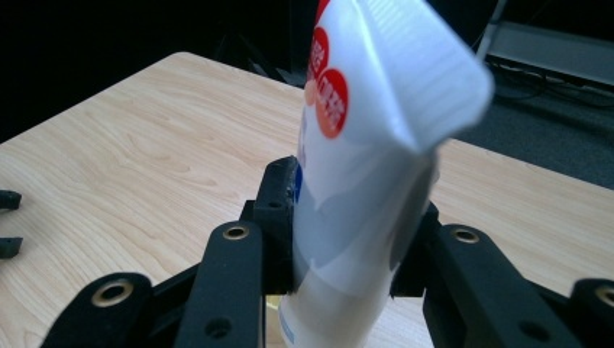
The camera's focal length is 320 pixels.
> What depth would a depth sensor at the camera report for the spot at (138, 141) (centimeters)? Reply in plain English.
Looks like 46.2 cm.
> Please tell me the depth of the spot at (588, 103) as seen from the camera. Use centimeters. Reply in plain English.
That's 154.7 cm.
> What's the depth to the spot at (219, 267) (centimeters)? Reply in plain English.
That's 6.2 cm.
